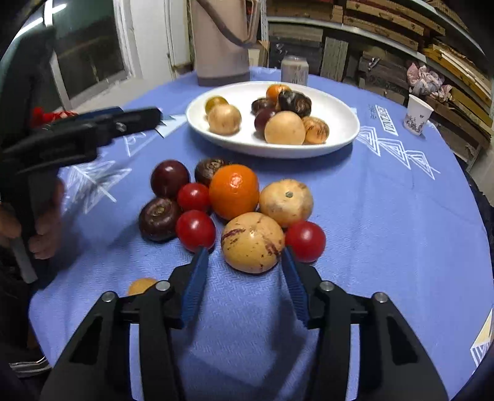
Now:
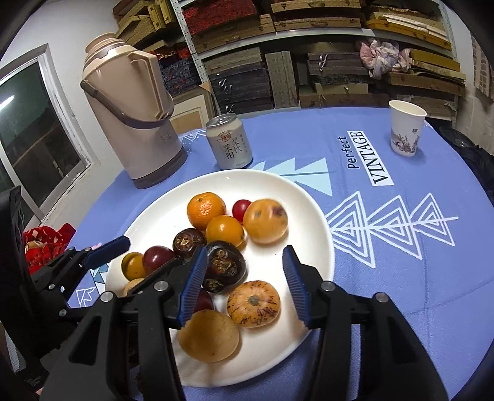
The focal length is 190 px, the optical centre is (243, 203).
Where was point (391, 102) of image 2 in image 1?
[410, 95]
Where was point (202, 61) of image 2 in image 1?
[268, 22]
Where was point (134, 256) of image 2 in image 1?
[220, 98]
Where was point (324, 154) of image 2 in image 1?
[356, 107]
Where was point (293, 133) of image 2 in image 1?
[336, 91]
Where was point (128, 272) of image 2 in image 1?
[214, 104]
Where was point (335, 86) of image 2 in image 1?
[376, 87]
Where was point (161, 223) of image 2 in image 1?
[236, 98]
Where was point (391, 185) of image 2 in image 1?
[396, 135]
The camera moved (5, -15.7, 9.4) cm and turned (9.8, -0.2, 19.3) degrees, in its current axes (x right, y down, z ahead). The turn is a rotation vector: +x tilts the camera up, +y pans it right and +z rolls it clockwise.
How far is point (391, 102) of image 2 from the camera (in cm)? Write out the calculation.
In image 1: (410, 95)
Lens distortion: too large to triangulate
Estimated depth ≈ 21.5 cm
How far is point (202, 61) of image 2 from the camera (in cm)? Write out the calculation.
In image 1: (268, 22)
Lens distortion: too large to triangulate
Estimated depth ≈ 100.1 cm
